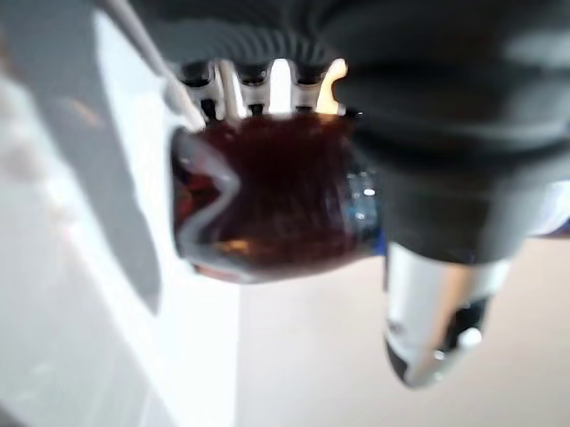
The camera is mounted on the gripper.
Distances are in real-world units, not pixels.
[INFO] direct distance pixel <60, 385>–pixel <39, 347>: 1.2cm
[INFO] lens-to-pixel <39, 347> distance: 6.3cm
[INFO] more distant: pixel <60, 385> or pixel <213, 245>: pixel <213, 245>
[INFO] distance camera to pixel <170, 149>: 13.3cm
[INFO] pixel <66, 273> depth: 7.1cm
